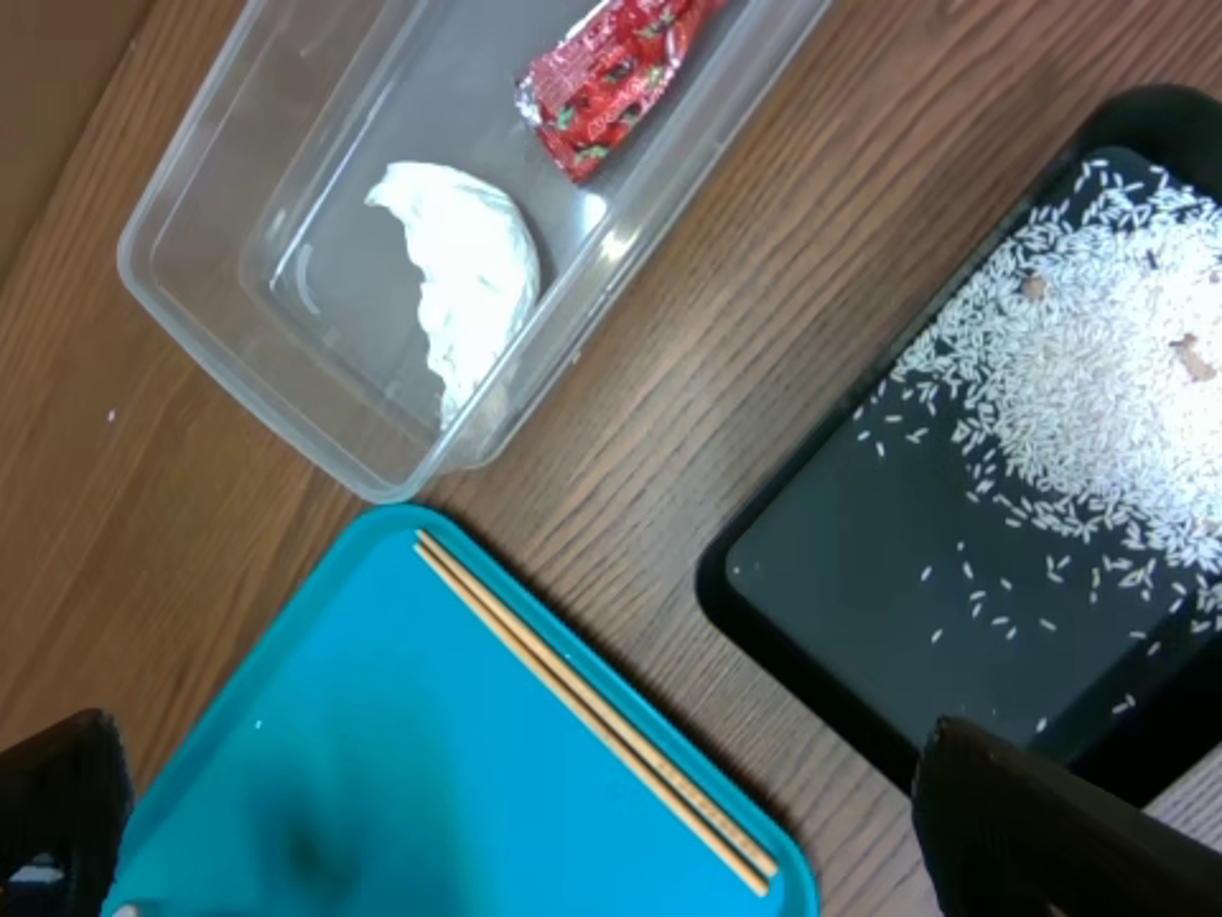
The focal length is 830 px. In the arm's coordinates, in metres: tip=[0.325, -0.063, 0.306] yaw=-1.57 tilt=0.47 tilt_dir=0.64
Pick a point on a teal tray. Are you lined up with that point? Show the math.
Teal tray: pixel (385, 785)
Where the gripper would land: (711, 493)
Offset right in the picture ≈ -0.172 m
Offset up in the picture ≈ -0.169 m
Picture right, in the arm's axes = (cos(yaw), sin(yaw)) = (cos(-1.57), sin(-1.57)) = (0.001, -1.000)
Picture up, in the arm's axes = (-sin(yaw), cos(yaw)) = (1.000, 0.001)
Move = offset right × picture right + offset up × picture up = -0.172 × (0.001, -1.000) + (-0.169) × (1.000, 0.001) = (-0.169, 0.172) m
Goal = tip + move = (0.325, -0.063) + (-0.169, 0.172) = (0.156, 0.109) m
Length of the move = √((-0.169)² + 0.172²) = 0.241 m
Lined up (within 0.02 m)? 0.241 ≥ 0.02, so no
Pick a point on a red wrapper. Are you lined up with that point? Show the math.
Red wrapper: pixel (594, 85)
Where the gripper would land: (711, 493)
Offset right in the picture ≈ -0.054 m
Offset up in the picture ≈ 0.189 m
Picture right, in the arm's axes = (cos(yaw), sin(yaw)) = (cos(-1.57), sin(-1.57)) = (0.001, -1.000)
Picture up, in the arm's axes = (-sin(yaw), cos(yaw)) = (1.000, 0.001)
Move = offset right × picture right + offset up × picture up = -0.054 × (0.001, -1.000) + 0.189 × (1.000, 0.001) = (0.189, 0.054) m
Goal = tip + move = (0.325, -0.063) + (0.189, 0.054) = (0.514, -0.009) m
Length of the move = √(0.189² + 0.054²) = 0.197 m
Lined up (within 0.02 m)? 0.197 ≥ 0.02, so no
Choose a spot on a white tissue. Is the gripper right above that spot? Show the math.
White tissue: pixel (469, 245)
Where the gripper would land: (711, 493)
Offset right in the picture ≈ -0.111 m
Offset up in the picture ≈ 0.116 m
Picture right, in the arm's axes = (cos(yaw), sin(yaw)) = (cos(-1.57), sin(-1.57)) = (0.001, -1.000)
Picture up, in the arm's axes = (-sin(yaw), cos(yaw)) = (1.000, 0.001)
Move = offset right × picture right + offset up × picture up = -0.111 × (0.001, -1.000) + 0.116 × (1.000, 0.001) = (0.116, 0.111) m
Goal = tip + move = (0.325, -0.063) + (0.116, 0.111) = (0.441, 0.048) m
Length of the move = √(0.116² + 0.111²) = 0.161 m
Lined up (within 0.02 m)? 0.161 ≥ 0.02, so no
